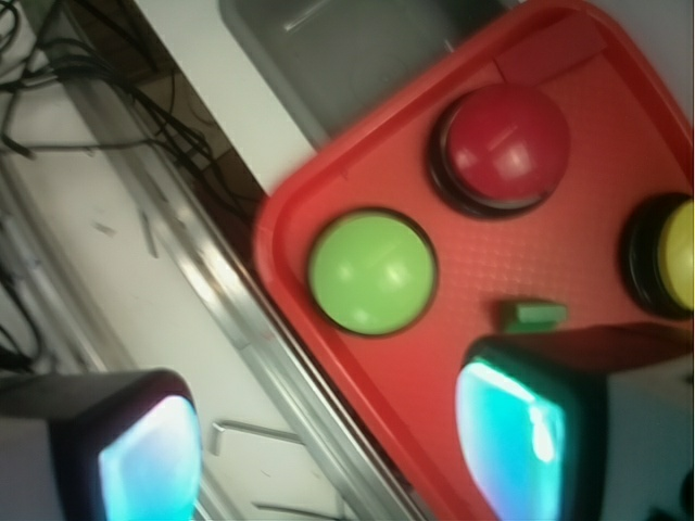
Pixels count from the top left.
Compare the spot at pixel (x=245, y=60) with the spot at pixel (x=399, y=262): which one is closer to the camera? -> the spot at pixel (x=399, y=262)
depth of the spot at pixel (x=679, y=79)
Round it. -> ~22cm
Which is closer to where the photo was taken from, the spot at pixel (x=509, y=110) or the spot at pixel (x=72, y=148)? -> the spot at pixel (x=509, y=110)
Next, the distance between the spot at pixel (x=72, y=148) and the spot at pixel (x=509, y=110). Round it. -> ~31cm
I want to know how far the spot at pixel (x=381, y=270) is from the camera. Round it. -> ~21cm
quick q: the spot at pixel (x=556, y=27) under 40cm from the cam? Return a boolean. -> true
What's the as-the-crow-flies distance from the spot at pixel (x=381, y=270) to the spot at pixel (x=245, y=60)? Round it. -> ~18cm
